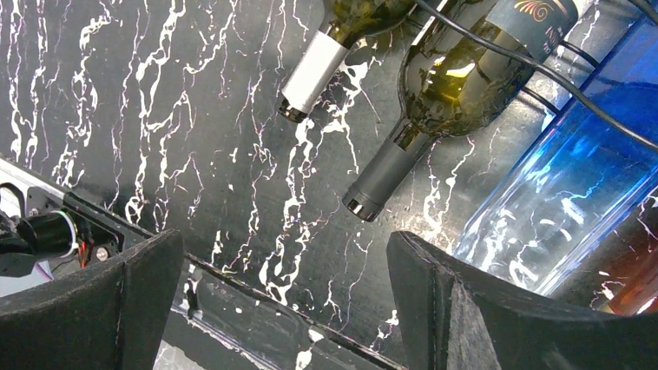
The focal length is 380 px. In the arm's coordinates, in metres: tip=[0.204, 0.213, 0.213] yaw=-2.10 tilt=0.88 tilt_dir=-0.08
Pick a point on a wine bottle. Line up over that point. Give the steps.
Wine bottle: pixel (367, 7)
Where the gripper would land: (377, 201)
Offset right in the image ~ -0.010 m
Offset up in the image ~ 0.134 m
Image right, in the arm's axes = (cos(yaw), sin(yaw)) = (cos(-2.10), sin(-2.10)) = (-0.505, -0.863)
Image up, in the arm's axes = (-sin(yaw), cos(yaw)) = (0.863, -0.505)
Move = offset right * image right + offset up * image up = -0.010 * (-0.505, -0.863) + 0.134 * (0.863, -0.505) = (0.121, -0.059) m
Goal = tip + move = (0.204, 0.213) + (0.121, -0.059) = (0.325, 0.154) m
Distance to move = sqrt(0.121**2 + (-0.059)**2) = 0.135 m
Lined up to begin with (within 0.02 m)? 0.135 >= 0.02, so no
